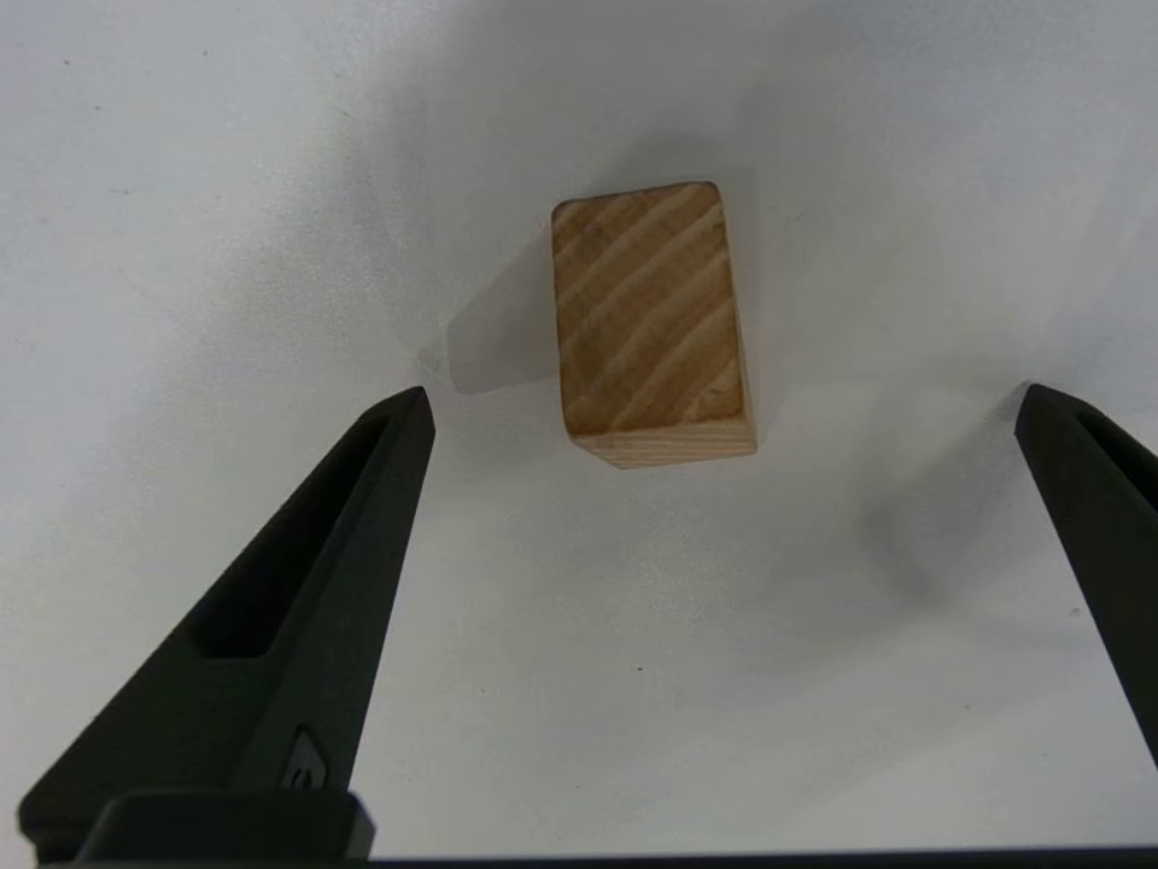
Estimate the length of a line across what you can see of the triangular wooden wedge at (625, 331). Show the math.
Actual size ~ 2.5 cm
Edges: (557, 341), (739, 315)
Size in the image = sqrt((739 - 557)**2 + (341 - 315)**2) = 184 px
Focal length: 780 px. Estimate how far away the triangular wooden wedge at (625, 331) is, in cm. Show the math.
Depth = focal length * actual size / size in the image = 780 * 2.5 / 184 = 10.6 cm
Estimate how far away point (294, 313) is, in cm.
12.5
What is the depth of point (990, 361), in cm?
12.4
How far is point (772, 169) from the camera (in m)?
0.108
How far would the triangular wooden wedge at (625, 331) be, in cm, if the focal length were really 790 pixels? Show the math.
Depth = focal length * actual size / size in the image = 790 * 2.5 / 184 = 10.7 cm
